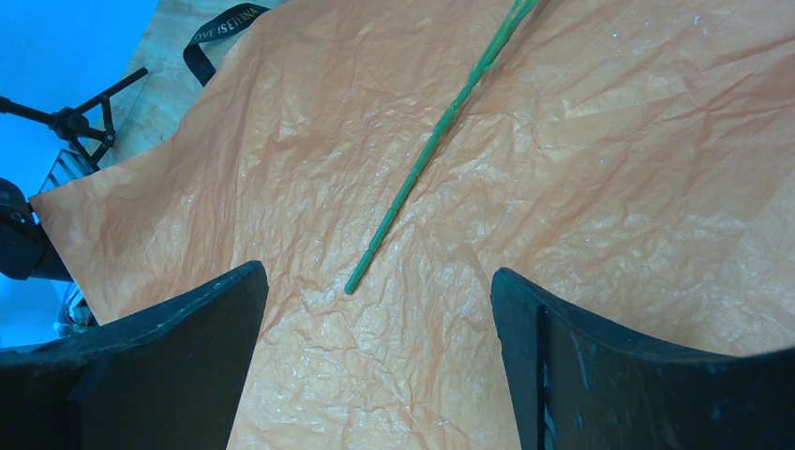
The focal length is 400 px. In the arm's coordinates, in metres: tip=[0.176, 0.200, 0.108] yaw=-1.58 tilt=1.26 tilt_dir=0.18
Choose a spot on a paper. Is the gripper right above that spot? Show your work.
Paper: pixel (606, 185)
Spot straight below the gripper: (467, 302)
Error right in the picture: about 0.079 m
Error up in the picture: about 0.053 m
Picture right, in the arm's axes = (cos(yaw), sin(yaw)) = (cos(-1.58), sin(-1.58)) = (-0.009, -1.000)
Picture up, in the arm's axes = (-sin(yaw), cos(yaw)) = (1.000, -0.009)
Move = error right * picture right + error up * picture up = 0.079 * (-0.009, -1.000) + 0.053 * (1.000, -0.009) = (0.052, -0.079) m
New position = tip + move = (0.176, 0.200) + (0.052, -0.079) = (0.228, 0.121) m
Distance to move = sqrt(0.052^2 + (-0.079)^2) = 0.095 m
Lined up (within 0.02 m)? 0.095 >= 0.02, so no
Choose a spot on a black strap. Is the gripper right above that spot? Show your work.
Black strap: pixel (232, 21)
Spot straight below the gripper: (467, 302)
Error right in the picture: about -0.250 m
Error up in the picture: about 0.329 m
Picture right, in the arm's axes = (cos(yaw), sin(yaw)) = (cos(-1.58), sin(-1.58)) = (-0.009, -1.000)
Picture up, in the arm's axes = (-sin(yaw), cos(yaw)) = (1.000, -0.009)
Move = error right * picture right + error up * picture up = -0.250 * (-0.009, -1.000) + 0.329 * (1.000, -0.009) = (0.331, 0.247) m
New position = tip + move = (0.176, 0.200) + (0.331, 0.247) = (0.507, 0.447) m
Distance to move = sqrt(0.331^2 + 0.247^2) = 0.413 m
Lined up (within 0.02 m)? 0.413 >= 0.02, so no
